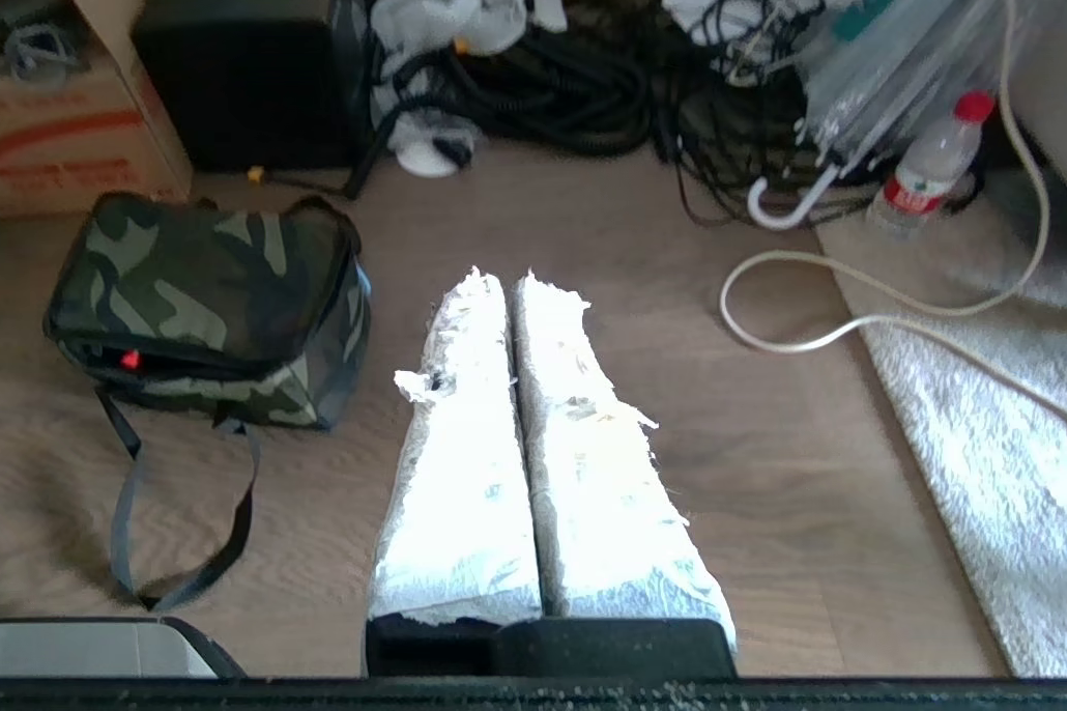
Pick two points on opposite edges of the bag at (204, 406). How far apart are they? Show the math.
Real size ≈ 41.5 cm
Edge pixels: (201, 593), (209, 207)
Size in pixels = √((209 − 201)² + (593 − 207)²) = 386 px
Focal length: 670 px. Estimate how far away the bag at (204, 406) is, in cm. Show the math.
Depth = focal length × real size ÷ size in pixels = 670 × 41.5 ÷ 386 = 72.0 cm
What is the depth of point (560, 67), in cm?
102.7
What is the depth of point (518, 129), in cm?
101.1
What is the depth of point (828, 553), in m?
0.683
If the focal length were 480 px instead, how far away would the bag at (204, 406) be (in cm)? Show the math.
Depth = focal length × real size ÷ size in pixels = 480 × 41.5 ÷ 386 = 51.6 cm
